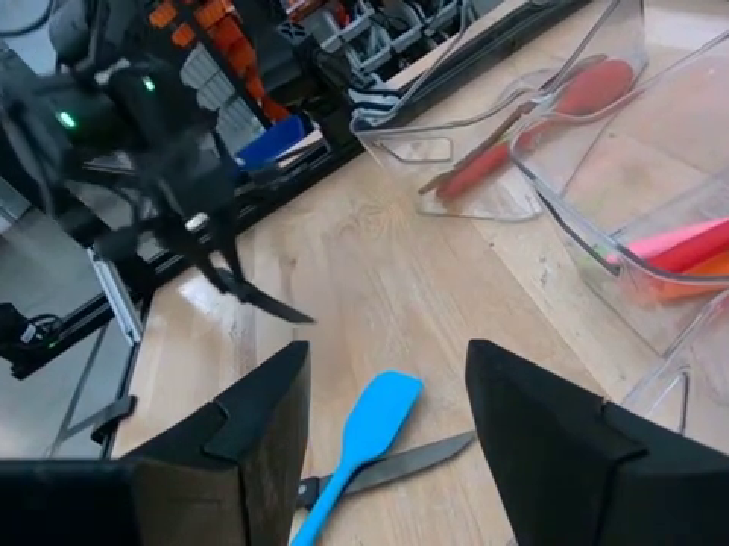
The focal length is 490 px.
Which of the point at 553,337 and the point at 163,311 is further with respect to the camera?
the point at 163,311

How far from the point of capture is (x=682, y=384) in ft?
0.83

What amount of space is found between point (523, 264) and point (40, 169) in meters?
0.36

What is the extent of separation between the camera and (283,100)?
0.59 metres

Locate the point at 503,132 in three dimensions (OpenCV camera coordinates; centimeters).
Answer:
(13.0, -13.2, 46.4)

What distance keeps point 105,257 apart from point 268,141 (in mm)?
2111

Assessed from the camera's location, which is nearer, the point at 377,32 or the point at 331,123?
the point at 331,123

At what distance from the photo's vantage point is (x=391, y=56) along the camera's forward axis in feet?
6.77

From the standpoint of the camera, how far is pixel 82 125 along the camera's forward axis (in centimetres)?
34.6

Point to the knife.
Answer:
(265, 301)

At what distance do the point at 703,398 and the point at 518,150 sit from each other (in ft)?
0.89

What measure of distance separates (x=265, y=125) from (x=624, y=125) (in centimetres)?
236.9

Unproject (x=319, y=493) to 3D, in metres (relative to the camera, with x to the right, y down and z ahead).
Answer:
(-0.029, 0.143, 0.312)

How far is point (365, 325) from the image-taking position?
41.3 centimetres

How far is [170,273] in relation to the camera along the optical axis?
69.8 centimetres

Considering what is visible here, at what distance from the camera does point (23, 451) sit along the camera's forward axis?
6.914 ft

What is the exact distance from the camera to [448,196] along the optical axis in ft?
1.52
